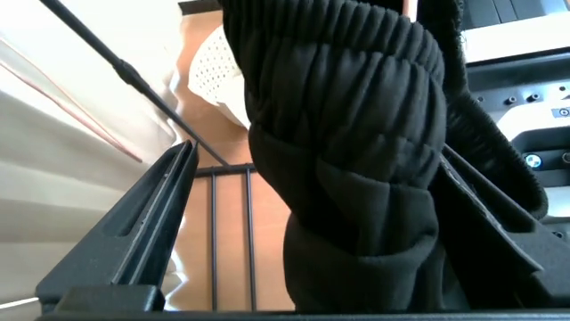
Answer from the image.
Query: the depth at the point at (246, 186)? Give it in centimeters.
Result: 136.7
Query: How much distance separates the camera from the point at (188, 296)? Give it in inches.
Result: 50.2
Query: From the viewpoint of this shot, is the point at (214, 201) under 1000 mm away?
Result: no
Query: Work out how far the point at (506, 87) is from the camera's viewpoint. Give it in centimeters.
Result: 38.1
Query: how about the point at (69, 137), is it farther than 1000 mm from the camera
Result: no
